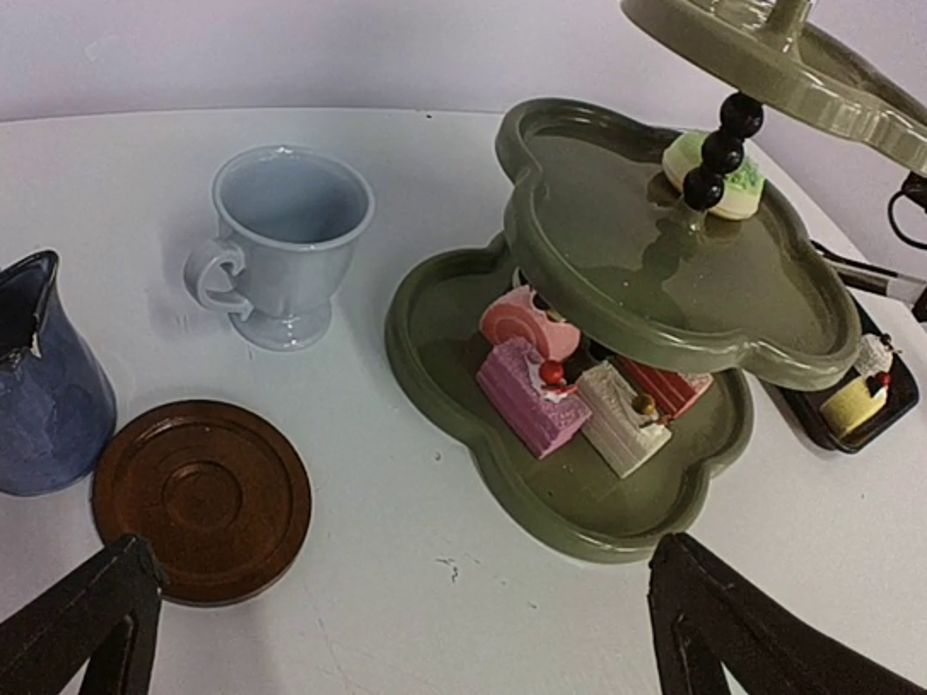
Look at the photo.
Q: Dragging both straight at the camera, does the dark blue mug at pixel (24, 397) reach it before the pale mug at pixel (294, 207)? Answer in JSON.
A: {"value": "yes"}
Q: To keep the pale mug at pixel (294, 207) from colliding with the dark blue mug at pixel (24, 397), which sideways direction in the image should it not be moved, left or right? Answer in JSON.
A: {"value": "left"}
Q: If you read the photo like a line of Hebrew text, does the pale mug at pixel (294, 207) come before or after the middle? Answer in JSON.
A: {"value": "after"}
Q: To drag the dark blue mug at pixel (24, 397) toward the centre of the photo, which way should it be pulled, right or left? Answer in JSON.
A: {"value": "right"}
